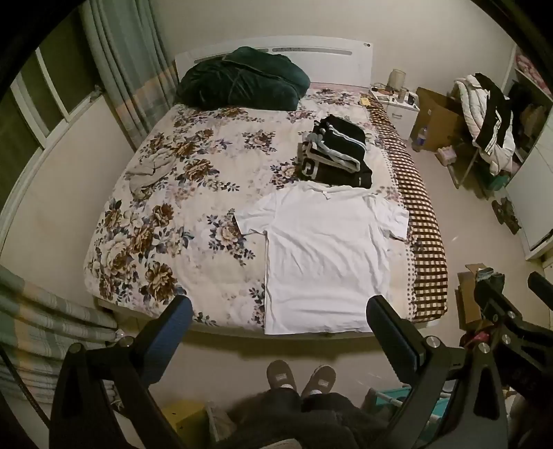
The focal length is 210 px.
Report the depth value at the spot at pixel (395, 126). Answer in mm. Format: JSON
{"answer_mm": 1392}
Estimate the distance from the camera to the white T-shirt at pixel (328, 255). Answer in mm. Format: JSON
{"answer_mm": 486}
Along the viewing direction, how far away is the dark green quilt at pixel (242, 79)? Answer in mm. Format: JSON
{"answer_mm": 935}
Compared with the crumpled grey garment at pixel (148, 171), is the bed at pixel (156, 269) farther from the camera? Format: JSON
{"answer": false}
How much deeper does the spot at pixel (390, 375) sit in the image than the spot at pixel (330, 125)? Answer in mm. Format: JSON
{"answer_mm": 108}
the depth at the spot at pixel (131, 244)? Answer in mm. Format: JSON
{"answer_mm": 572}
